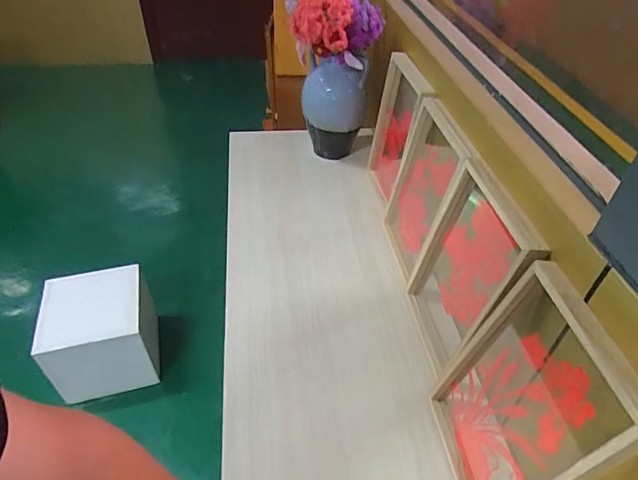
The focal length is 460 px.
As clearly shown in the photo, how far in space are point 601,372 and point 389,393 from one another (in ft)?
1.180

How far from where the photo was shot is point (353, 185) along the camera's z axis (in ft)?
3.896

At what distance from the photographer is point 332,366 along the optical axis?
0.765 meters

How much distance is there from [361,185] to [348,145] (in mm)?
108

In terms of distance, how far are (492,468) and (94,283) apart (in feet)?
4.565

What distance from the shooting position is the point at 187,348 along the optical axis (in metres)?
1.701

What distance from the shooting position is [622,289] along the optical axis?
0.434 m

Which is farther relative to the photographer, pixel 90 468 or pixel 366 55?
pixel 366 55

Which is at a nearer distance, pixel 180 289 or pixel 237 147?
pixel 237 147

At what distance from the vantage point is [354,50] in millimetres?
1049

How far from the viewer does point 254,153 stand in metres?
1.268

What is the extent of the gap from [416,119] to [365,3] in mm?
301

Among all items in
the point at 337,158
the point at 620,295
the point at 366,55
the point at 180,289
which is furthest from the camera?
the point at 180,289

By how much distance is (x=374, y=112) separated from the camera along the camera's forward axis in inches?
48.71

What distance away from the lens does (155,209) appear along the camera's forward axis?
2528 millimetres

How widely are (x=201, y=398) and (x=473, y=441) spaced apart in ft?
3.865

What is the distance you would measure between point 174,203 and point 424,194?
1.904 meters

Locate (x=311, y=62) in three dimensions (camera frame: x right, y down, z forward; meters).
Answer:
(-0.018, -0.433, 1.121)

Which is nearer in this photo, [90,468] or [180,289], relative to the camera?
[90,468]

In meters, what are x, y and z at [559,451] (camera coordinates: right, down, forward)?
(0.253, 0.222, 0.482)

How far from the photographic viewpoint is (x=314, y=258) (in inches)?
42.65

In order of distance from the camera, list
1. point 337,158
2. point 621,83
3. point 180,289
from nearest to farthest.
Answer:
point 337,158
point 621,83
point 180,289

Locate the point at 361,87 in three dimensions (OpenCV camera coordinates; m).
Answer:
(0.104, -0.376, 1.129)
